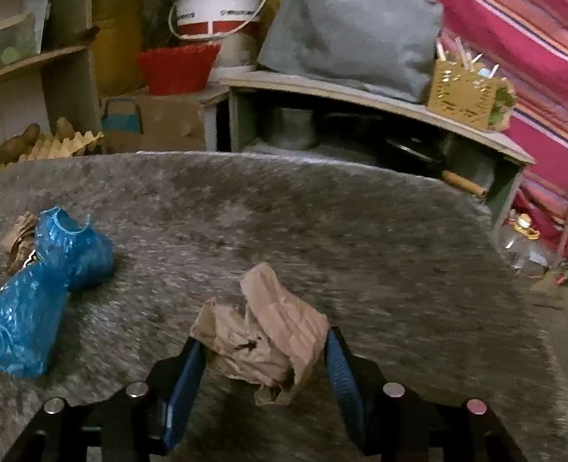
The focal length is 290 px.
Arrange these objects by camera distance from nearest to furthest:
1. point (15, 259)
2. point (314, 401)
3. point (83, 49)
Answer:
point (314, 401) < point (15, 259) < point (83, 49)

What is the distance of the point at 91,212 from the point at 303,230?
21.2 centimetres

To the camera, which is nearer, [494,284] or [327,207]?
[494,284]

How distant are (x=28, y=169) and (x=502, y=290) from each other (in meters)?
0.61

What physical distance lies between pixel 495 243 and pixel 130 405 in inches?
13.37

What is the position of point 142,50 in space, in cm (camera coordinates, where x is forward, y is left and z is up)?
(72.5, 43.1, 58.7)

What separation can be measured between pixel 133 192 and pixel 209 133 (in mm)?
374

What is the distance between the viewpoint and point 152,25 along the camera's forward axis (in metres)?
0.73

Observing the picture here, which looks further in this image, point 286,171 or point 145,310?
point 286,171

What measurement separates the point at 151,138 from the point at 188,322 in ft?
1.96

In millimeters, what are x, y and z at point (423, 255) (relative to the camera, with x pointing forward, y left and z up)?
(235, -122, -19)

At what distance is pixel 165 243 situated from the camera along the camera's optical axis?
226 millimetres

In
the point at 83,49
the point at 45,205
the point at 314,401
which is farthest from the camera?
the point at 83,49

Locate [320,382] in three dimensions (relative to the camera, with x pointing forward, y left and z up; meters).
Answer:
(0.144, -0.021, -0.082)

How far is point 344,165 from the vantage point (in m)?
0.35

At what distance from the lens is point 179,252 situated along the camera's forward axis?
0.22 m

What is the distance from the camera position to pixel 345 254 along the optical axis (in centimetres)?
22.9

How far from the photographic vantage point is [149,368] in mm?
139

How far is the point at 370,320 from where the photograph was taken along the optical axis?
0.18m

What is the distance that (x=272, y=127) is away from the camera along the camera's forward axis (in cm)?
76.9

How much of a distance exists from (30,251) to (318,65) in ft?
2.44

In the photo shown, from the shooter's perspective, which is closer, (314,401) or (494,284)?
(314,401)

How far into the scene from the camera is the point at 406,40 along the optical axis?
53.0 centimetres
